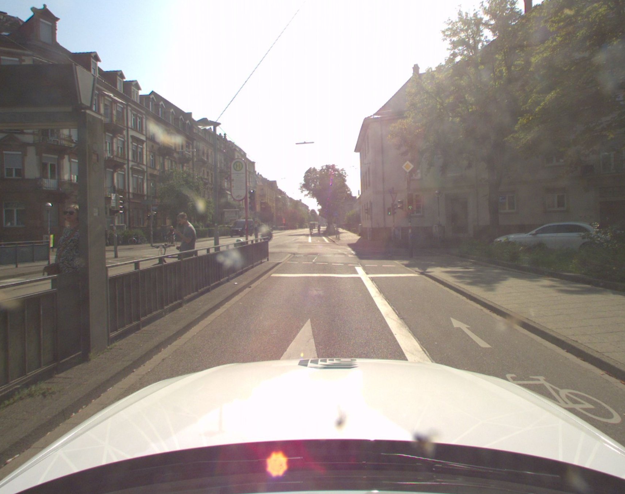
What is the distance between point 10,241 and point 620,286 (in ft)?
118

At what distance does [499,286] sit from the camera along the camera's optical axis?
26.1ft

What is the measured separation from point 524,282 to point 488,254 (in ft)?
16.3

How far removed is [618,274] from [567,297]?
1.31 m

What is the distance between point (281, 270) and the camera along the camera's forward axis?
12672mm

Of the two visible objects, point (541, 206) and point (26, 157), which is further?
point (26, 157)

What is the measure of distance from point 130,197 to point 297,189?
33558 millimetres

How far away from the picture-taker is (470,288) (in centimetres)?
806

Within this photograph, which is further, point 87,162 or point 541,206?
point 87,162

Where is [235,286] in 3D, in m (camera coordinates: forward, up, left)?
(8.58, -0.92, 1.81)

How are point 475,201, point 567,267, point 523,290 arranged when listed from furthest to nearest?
point 475,201
point 567,267
point 523,290

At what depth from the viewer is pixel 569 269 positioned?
8.44 metres

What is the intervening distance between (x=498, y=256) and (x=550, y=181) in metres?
15.4

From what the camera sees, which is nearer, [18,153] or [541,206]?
[541,206]

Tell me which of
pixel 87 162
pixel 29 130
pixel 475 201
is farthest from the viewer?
pixel 87 162

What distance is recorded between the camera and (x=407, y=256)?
17207 mm

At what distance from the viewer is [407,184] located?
28875mm

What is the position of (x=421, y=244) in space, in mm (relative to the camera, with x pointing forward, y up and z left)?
(24996, 197, -7788)

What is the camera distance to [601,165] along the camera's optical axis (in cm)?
2151

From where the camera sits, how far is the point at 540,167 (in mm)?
23740

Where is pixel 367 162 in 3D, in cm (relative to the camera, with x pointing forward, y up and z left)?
(3364, 802, -532)

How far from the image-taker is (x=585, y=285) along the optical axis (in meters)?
7.40

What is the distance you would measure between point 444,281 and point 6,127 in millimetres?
8897
